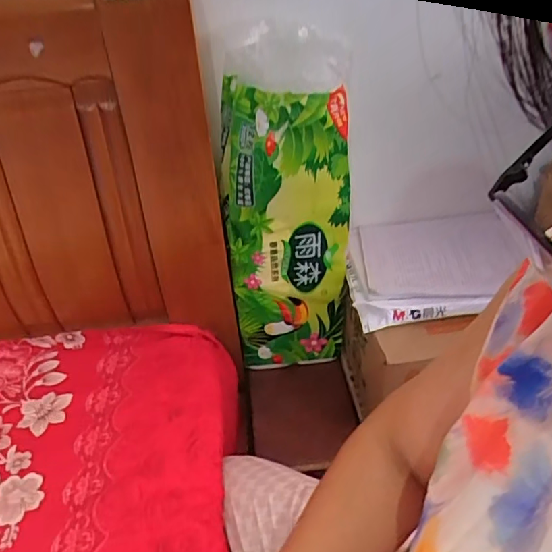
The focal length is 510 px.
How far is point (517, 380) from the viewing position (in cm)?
27.5

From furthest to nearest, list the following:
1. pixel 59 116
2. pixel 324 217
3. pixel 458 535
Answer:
pixel 324 217 → pixel 59 116 → pixel 458 535

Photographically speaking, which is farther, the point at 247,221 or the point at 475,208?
the point at 475,208

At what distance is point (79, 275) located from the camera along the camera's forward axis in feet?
2.850

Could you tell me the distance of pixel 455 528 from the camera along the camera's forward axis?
28.8 centimetres

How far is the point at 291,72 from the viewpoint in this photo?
0.784 m

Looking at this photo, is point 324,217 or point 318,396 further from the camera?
point 318,396

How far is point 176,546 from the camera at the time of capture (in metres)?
0.619

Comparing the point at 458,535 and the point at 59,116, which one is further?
the point at 59,116

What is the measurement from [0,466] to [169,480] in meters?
0.253

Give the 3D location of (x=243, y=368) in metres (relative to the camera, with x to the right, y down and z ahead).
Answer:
(-0.065, 0.183, 1.015)

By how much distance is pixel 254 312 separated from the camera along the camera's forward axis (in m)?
0.921

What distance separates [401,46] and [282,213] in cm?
28.9

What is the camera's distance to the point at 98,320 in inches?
36.32

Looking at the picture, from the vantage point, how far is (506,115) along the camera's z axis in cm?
89.0

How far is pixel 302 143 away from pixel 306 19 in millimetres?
163

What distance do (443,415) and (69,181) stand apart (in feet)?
2.096

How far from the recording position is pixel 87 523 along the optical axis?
661 millimetres

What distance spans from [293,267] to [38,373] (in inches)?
18.14

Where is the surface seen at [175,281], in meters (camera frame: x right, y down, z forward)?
(-0.168, 0.010, 0.854)

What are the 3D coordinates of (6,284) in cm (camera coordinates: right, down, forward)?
(-44.3, 1.4, 83.9)

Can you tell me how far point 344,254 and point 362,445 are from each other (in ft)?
1.457

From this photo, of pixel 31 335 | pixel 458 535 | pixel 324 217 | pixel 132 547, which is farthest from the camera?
pixel 31 335
